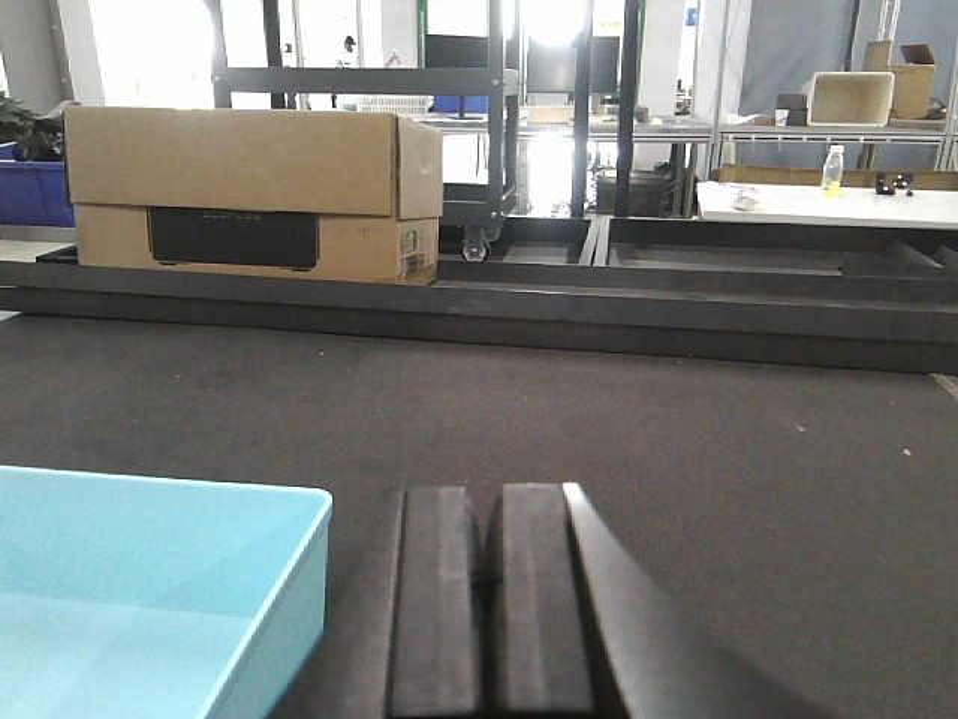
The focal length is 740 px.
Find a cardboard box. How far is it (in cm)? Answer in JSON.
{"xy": [246, 196], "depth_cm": 103.8}
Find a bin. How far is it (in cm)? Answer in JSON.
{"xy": [148, 601], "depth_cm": 50.2}
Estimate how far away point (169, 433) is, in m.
0.774
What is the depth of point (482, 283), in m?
1.350
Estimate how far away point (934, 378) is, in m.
0.871
